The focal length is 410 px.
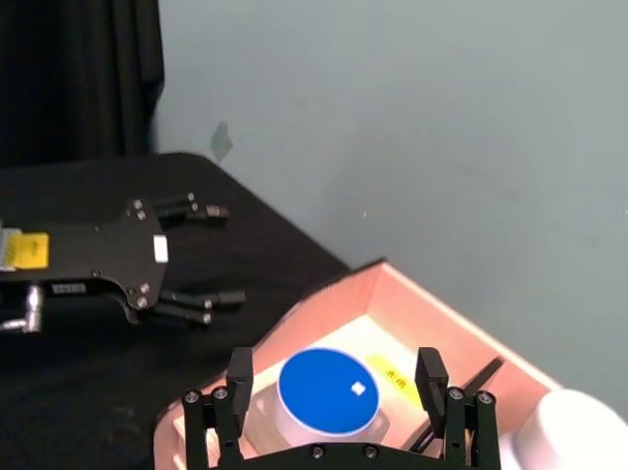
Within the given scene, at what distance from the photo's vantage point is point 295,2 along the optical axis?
517mm

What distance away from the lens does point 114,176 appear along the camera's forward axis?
2.100ft

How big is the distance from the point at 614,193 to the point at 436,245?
6.85 inches

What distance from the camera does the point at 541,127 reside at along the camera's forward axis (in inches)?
13.60

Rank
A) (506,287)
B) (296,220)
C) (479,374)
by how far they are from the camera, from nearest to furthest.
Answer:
(479,374), (506,287), (296,220)

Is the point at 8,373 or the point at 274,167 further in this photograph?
the point at 274,167

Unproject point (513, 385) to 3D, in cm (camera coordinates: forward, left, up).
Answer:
(25.9, -12.8, -9.7)

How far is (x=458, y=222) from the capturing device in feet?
1.395

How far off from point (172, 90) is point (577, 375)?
2.658 feet

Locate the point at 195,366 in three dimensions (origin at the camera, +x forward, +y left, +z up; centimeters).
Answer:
(37.0, 10.8, -11.9)

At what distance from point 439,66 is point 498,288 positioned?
0.231 metres

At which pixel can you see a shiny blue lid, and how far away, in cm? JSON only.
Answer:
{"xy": [327, 390], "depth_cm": 20.3}

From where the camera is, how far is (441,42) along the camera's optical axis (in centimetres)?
39.1

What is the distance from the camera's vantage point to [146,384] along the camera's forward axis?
0.344 metres

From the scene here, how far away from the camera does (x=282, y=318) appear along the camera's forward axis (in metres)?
0.266

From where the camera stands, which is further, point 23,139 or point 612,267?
point 23,139

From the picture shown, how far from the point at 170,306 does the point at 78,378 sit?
144 mm

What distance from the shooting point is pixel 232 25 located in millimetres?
624
